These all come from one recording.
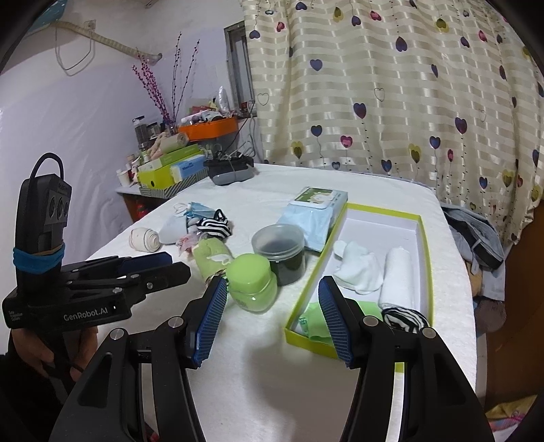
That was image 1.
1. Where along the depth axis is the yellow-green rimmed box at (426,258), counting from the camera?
It's roughly 0.237 m from the lens.
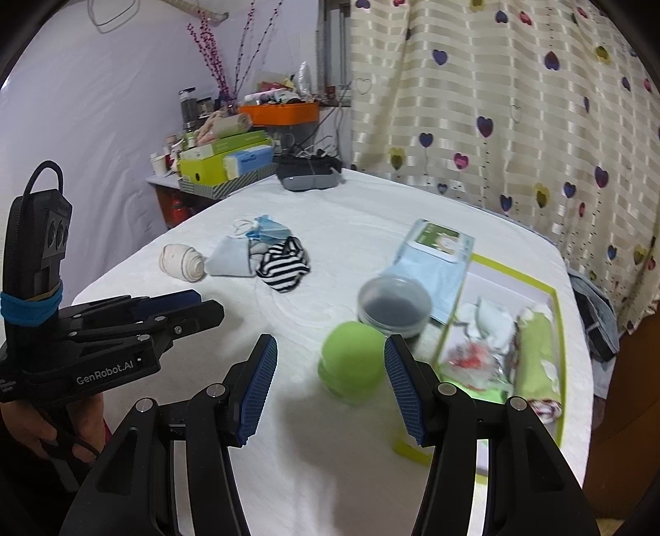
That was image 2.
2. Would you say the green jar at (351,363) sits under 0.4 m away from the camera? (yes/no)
yes
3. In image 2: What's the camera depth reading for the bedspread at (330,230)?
Looks like 0.427 m.
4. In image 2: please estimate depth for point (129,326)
0.109 m from the camera.
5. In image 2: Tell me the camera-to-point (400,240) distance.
About 0.406 m from the camera.
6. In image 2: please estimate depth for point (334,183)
The depth is 0.588 m.
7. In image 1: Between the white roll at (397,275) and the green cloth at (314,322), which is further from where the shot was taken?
The white roll, I'd say.
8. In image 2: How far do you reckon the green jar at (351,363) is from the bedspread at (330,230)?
Close to 0.288 m.
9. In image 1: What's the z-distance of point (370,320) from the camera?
0.074 m.
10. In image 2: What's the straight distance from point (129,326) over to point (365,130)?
Roughly 0.736 m in a straight line.
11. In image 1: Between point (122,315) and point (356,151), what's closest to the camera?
That would be point (122,315).
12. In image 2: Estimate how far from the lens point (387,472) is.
The depth is 0.154 m.
